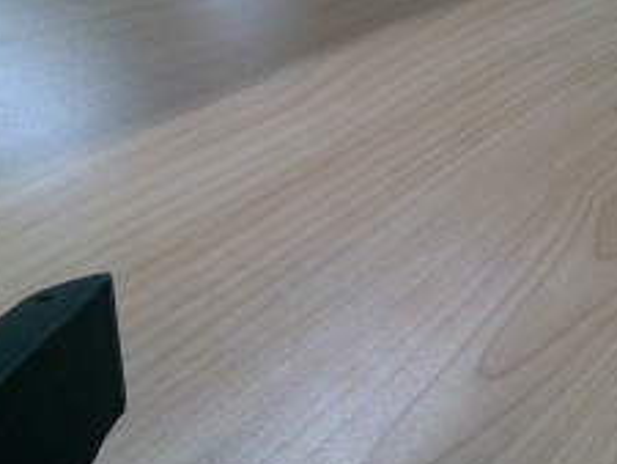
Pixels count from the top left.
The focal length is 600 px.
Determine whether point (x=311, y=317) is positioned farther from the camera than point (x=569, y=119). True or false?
false
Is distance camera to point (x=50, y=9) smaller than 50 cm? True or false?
true
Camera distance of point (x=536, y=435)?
15 cm
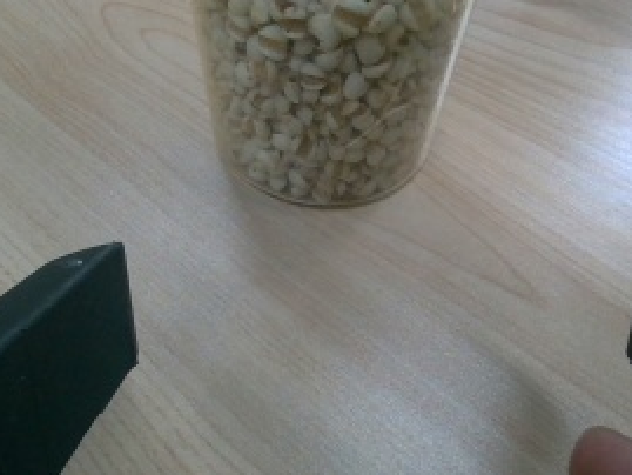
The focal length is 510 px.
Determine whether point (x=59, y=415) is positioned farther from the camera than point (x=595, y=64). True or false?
false
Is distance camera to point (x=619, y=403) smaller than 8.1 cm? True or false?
false
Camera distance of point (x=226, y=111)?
14 cm
